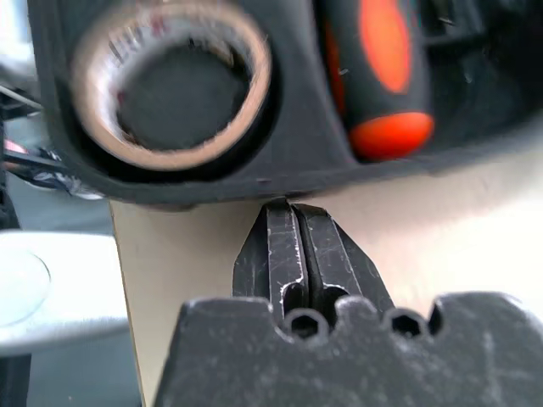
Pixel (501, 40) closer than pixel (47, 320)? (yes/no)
Yes.
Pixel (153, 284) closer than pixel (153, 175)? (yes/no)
No.
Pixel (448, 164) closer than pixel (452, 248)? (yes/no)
Yes.
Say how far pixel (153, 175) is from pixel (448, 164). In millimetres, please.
77 millimetres.
